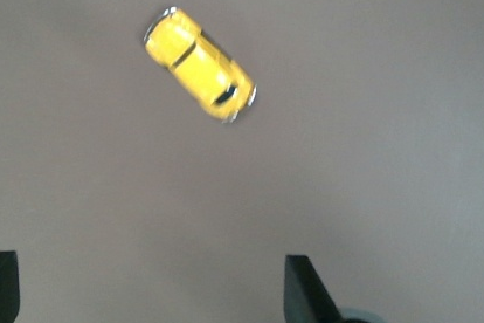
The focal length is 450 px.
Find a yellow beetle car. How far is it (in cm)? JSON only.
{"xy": [175, 41], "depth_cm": 38.9}
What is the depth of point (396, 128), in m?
0.41
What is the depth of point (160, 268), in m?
0.46
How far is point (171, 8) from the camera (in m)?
0.41
